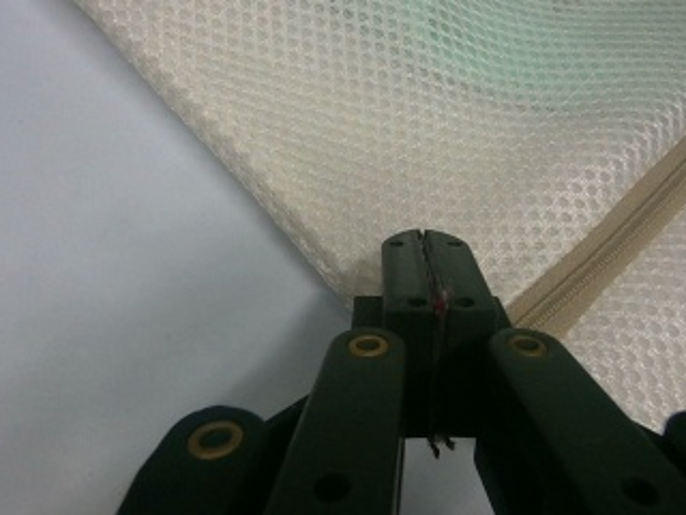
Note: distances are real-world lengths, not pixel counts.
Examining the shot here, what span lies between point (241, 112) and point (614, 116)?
10.7cm

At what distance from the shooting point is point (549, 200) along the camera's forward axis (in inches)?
4.65

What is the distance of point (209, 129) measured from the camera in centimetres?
12.3

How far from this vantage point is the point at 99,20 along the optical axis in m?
0.134

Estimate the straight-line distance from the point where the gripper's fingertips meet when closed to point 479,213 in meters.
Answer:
0.027

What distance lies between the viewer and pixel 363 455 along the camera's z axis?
52 mm

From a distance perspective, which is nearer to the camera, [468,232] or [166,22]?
[468,232]

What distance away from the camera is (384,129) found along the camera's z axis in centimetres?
12.9

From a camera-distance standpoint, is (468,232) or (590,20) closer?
(468,232)

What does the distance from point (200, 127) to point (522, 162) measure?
8.7cm

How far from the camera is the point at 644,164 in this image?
12.6cm

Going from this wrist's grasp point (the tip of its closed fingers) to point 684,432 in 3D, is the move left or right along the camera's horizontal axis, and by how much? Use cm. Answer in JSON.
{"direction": "right", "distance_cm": 2.6}

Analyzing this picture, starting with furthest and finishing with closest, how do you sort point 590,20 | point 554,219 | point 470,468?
point 590,20, point 554,219, point 470,468

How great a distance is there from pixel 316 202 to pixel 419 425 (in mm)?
62

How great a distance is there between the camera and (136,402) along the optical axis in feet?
0.336

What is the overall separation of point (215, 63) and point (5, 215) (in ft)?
0.213

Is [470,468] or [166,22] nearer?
[470,468]

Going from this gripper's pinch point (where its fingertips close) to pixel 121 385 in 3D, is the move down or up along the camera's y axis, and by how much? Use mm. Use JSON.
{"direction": "down", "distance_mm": 20}

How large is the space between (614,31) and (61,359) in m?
0.182

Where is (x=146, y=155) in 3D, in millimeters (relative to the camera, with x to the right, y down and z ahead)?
(-51, -27, 126)

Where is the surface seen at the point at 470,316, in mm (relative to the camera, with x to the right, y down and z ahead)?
(21, 9, 73)

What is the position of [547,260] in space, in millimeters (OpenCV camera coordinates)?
(46, 1, 102)

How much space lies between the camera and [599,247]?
118mm

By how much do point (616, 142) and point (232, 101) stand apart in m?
0.107

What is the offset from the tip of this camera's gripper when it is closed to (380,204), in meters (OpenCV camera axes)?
(-0.008, -0.021, 0.009)

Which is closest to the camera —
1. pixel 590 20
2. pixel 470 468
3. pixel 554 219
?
pixel 470 468

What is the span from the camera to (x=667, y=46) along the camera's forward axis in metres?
0.140
